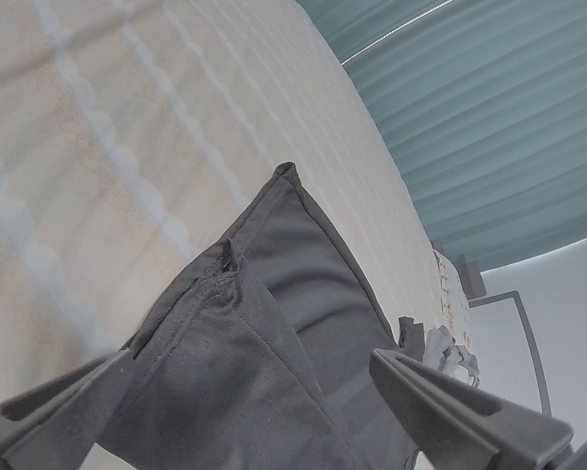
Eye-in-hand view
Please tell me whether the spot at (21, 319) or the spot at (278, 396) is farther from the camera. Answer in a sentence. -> As for the spot at (21, 319) and the spot at (278, 396), the farther away is the spot at (278, 396).
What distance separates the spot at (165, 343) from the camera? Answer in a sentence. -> The spot at (165, 343) appears at a camera distance of 12.6 centimetres.
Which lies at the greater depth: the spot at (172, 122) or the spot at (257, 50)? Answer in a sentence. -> Of the spot at (172, 122) and the spot at (257, 50), the more distant from the viewpoint is the spot at (257, 50).
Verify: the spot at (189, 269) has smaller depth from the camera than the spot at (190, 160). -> Yes
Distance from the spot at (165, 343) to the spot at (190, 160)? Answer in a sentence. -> The straight-line distance between the spot at (190, 160) and the spot at (165, 343) is 13.4 centimetres.
